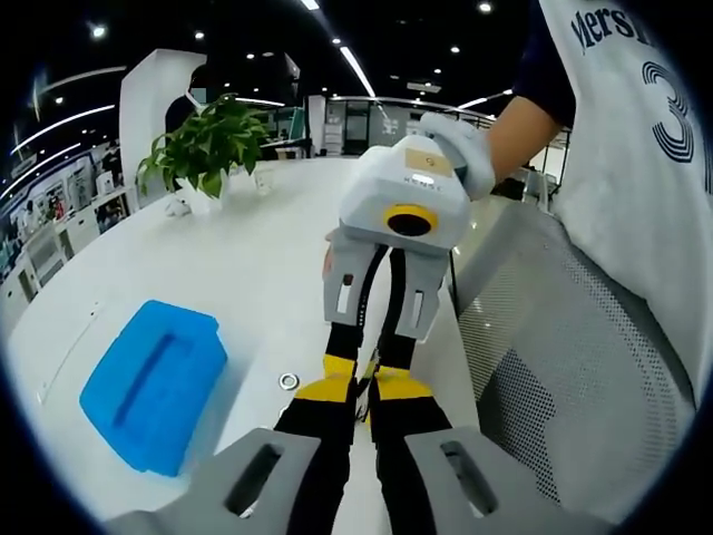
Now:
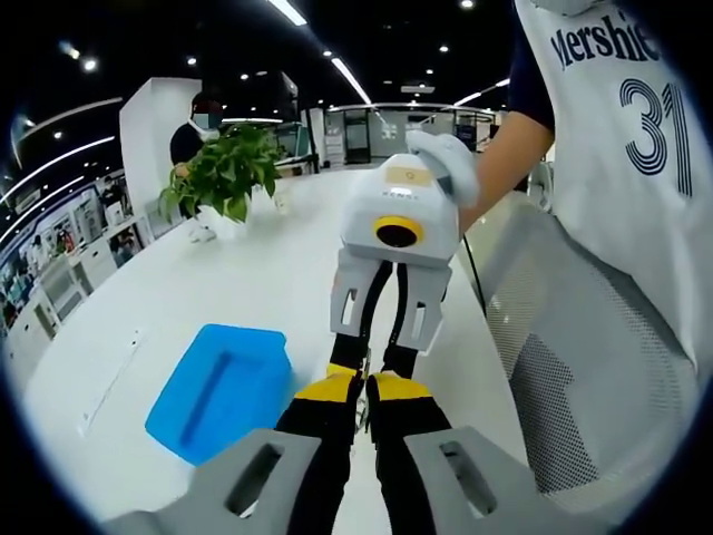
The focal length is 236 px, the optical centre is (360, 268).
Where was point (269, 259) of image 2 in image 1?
[235, 237]
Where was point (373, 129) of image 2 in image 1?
[374, 123]
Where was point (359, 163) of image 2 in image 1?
[356, 154]
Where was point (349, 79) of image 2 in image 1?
[355, 70]
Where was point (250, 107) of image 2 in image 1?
[252, 88]
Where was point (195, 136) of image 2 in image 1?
[191, 110]
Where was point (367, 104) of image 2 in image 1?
[370, 96]
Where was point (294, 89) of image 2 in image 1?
[296, 72]
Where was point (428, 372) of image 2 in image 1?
hidden
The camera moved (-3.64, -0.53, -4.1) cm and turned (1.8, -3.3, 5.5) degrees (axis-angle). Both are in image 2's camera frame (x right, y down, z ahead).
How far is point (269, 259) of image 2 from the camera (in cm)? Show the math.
Same point in image 1: (235, 237)
Lens distortion: too large to triangulate
Depth by eye: about 50.6 cm
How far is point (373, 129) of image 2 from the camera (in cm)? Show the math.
Same point in image 1: (374, 123)
Lens distortion: too large to triangulate
Depth by eye: about 555.3 cm
